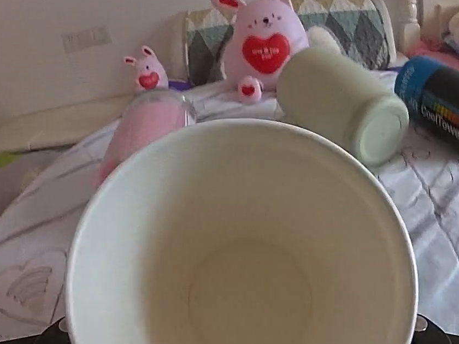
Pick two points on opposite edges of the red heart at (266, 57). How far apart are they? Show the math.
True size ≈ 4.4 cm
Edges: (265, 38), (268, 74)
Size in pixels = sqrt((268 - 265)^2 + (74 - 38)^2) = 36 px
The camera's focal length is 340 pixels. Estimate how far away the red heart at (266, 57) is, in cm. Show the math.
Distance from the camera = focal length * true size / size in pixels = 340 * 4.4 / 36 = 41.6 cm
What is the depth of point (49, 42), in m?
1.316
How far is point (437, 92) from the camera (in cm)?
24.4
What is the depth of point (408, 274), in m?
0.070
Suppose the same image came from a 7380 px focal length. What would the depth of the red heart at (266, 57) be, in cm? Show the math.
Distance from the camera = focal length * true size / size in pixels = 7380 * 4.4 / 36 = 902.0 cm
